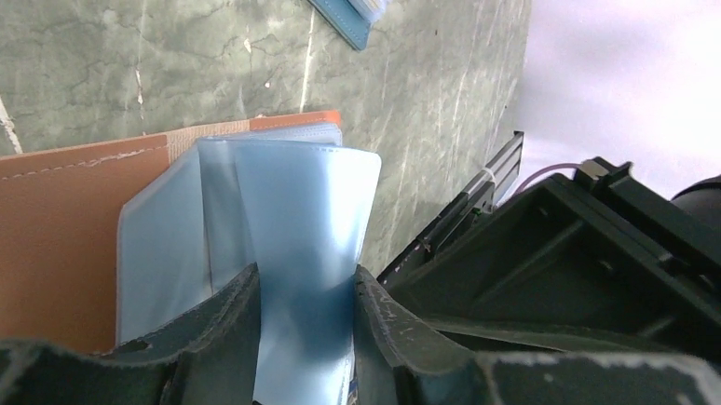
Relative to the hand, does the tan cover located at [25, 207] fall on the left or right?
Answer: left
